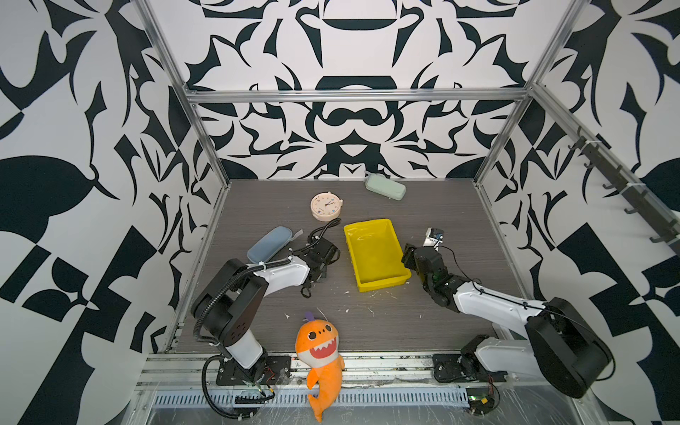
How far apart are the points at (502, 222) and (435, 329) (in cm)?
57.5
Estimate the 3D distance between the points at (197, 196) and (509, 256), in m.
1.243
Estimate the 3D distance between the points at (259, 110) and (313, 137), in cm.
23.0
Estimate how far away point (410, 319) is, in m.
0.850
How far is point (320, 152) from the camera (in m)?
1.162
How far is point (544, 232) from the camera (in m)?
0.882
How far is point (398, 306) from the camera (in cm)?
87.4
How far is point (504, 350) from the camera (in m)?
0.571
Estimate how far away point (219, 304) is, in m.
0.470
